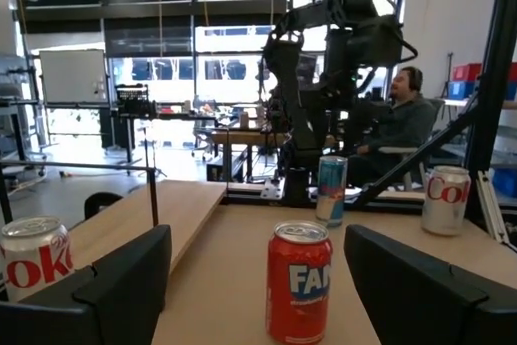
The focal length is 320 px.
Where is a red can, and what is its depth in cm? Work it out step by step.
Pixel: (298, 283)
Endpoints: (267, 282), (330, 285)
Apparent size = sqrt((330 - 267)^2 + (285 - 282)^2) = 63 px
True size: about 6.3 cm
Distance = focal length * true size / apparent size = 320 * 6.3 / 63 = 32.0 cm
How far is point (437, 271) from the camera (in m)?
0.071
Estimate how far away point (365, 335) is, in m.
0.355
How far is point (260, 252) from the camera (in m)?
0.541
